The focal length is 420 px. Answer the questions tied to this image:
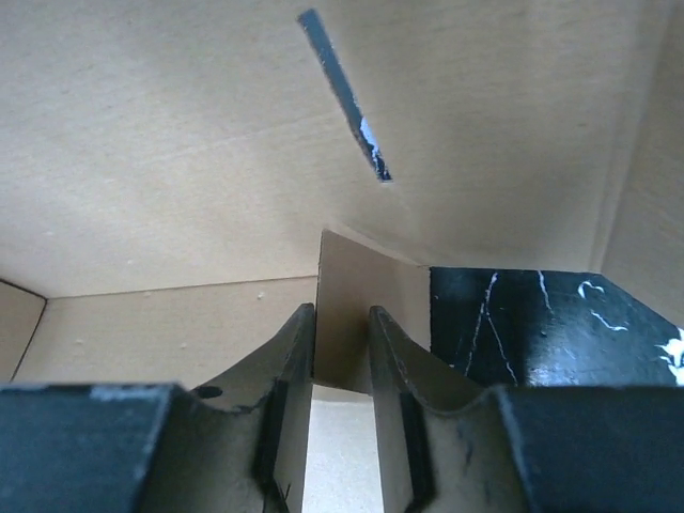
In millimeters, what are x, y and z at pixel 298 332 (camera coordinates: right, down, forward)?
(-13, 19, 114)

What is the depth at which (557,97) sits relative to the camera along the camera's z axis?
0.10 metres

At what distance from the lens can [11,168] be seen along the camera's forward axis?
0.14 meters

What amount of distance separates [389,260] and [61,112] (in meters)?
0.12

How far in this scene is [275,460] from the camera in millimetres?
68

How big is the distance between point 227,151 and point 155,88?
0.03 m

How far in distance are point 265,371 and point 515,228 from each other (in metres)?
0.10

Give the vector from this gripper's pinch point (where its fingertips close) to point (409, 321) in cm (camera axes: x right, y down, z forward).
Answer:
(2.8, 0.5, 2.1)

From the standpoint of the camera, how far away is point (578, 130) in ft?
0.34

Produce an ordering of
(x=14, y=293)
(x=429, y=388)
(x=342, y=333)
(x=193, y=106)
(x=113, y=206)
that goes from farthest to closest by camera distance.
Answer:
(x=14, y=293), (x=113, y=206), (x=342, y=333), (x=193, y=106), (x=429, y=388)

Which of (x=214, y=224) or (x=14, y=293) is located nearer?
(x=214, y=224)

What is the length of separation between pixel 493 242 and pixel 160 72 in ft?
0.40

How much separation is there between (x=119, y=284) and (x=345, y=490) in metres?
0.17

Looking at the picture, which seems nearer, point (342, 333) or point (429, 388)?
point (429, 388)

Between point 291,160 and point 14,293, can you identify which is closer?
point 291,160

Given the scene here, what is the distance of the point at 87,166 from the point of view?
0.14 metres

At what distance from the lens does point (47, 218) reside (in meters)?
0.17

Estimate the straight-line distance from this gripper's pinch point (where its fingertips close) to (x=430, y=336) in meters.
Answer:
0.05

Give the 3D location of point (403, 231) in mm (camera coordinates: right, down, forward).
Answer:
(21, -11, 156)

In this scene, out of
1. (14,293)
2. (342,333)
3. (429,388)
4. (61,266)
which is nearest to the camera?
(429,388)

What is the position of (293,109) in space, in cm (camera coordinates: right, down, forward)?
(-1.4, -3.9, 10.7)

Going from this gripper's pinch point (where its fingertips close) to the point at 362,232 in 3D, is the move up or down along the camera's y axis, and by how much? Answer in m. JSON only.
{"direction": "up", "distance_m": 0.030}

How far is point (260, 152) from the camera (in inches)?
4.88

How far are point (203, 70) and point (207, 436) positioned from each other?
8.7 centimetres

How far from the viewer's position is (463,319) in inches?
7.12

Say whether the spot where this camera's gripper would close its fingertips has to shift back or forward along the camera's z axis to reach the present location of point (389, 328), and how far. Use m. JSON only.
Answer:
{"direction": "back", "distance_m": 0.031}

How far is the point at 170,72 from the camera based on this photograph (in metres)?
0.10
